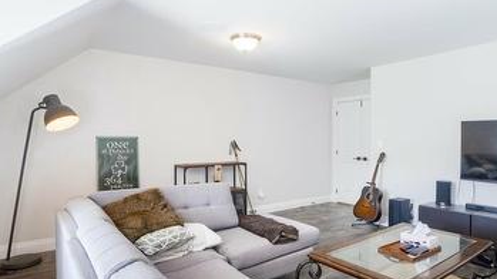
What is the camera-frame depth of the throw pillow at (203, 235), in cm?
248.9
